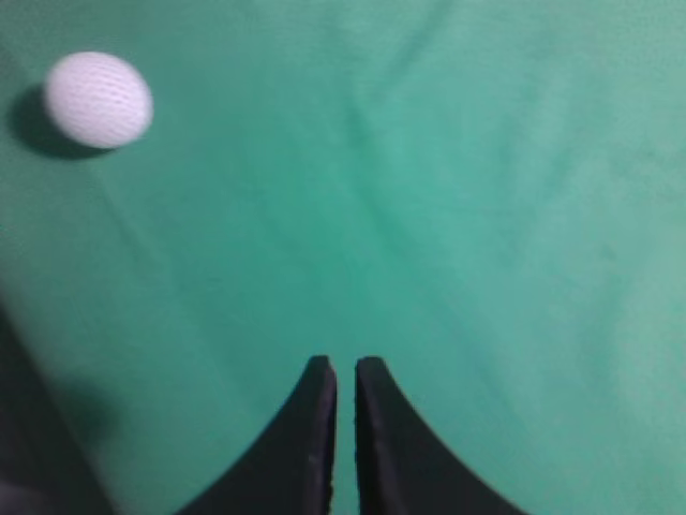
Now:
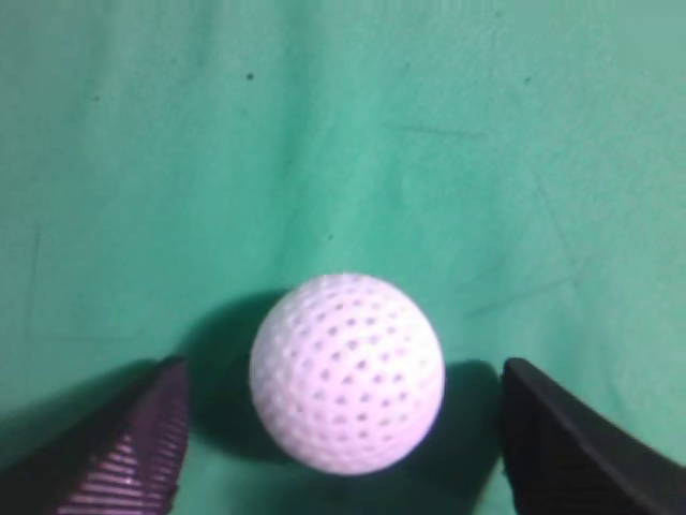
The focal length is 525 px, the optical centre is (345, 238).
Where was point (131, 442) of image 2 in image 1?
on the gripper
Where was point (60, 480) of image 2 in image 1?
on the gripper
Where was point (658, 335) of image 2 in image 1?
[638, 103]
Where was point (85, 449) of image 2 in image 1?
on the gripper
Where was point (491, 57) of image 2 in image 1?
out of view
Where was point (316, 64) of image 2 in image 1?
out of view
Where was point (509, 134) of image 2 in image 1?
out of view
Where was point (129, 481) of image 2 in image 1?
on the gripper
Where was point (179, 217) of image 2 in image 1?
out of view
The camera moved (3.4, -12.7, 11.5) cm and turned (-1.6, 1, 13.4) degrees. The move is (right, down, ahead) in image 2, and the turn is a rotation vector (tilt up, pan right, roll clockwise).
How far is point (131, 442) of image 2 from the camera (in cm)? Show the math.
Same point in image 1: it moves with the camera, so can't triangulate
Estimated depth ≈ 8.7 cm
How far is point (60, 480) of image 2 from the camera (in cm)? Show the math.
Same point in image 1: it moves with the camera, so can't triangulate
Estimated depth ≈ 7.0 cm
